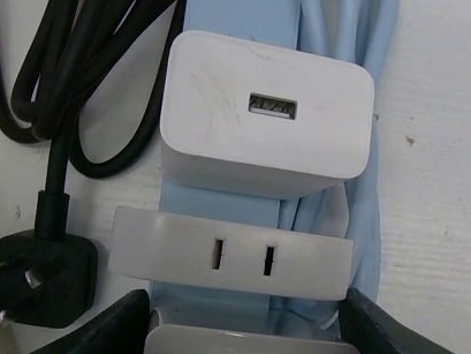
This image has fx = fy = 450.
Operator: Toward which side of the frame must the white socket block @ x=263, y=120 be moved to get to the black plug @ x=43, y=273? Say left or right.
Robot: Left
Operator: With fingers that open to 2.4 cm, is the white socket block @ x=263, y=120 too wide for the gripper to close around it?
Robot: Yes
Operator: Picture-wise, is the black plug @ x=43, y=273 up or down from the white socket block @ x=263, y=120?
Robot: Down
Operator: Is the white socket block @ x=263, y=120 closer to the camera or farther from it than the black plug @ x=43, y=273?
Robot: Closer
